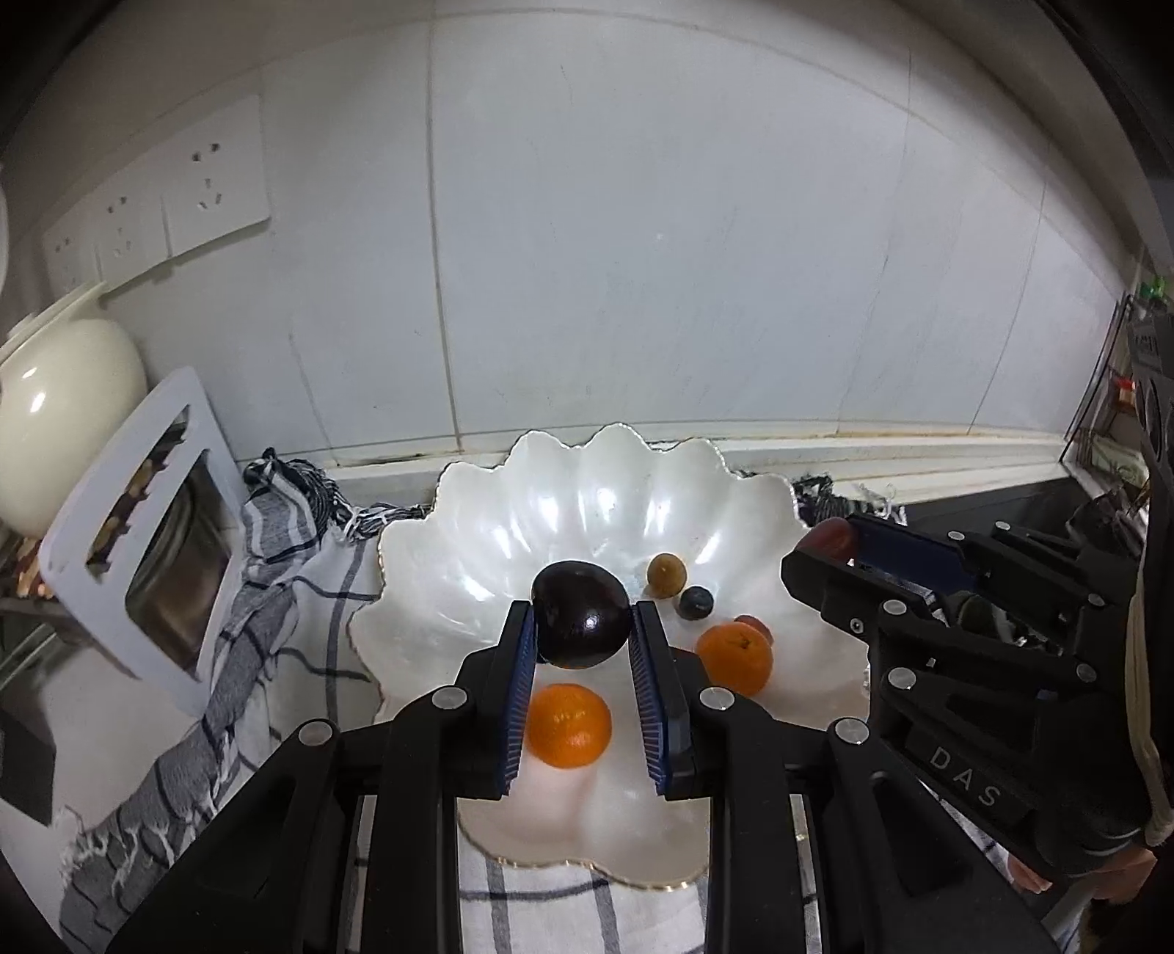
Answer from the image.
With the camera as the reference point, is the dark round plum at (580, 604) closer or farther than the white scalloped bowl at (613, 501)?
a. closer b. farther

a. closer

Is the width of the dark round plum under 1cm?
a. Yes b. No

b. No

